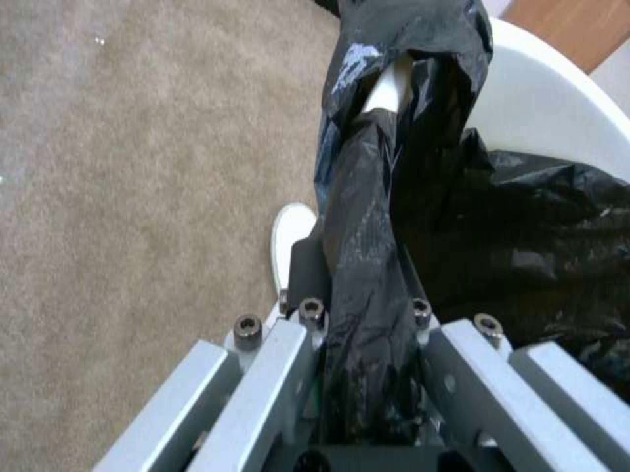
Report the point-to-point distance between the point at [598, 313] and the point at [113, 199]. [centimetres] Answer in a sentence. Answer: A straight line from the point at [598, 313] to the point at [113, 199] would be 57.0 cm long.
Report the point-to-point distance between the point at [599, 254] and the point at [75, 238]. [centimetres] Answer in a sentence. Answer: A straight line from the point at [599, 254] to the point at [75, 238] would be 57.0 cm long.
Report the point-to-point distance between the point at [356, 180] and the point at [289, 204]. [centimetres] Answer in a sentence. Answer: A straight line from the point at [356, 180] to the point at [289, 204] would be 53.2 cm long.
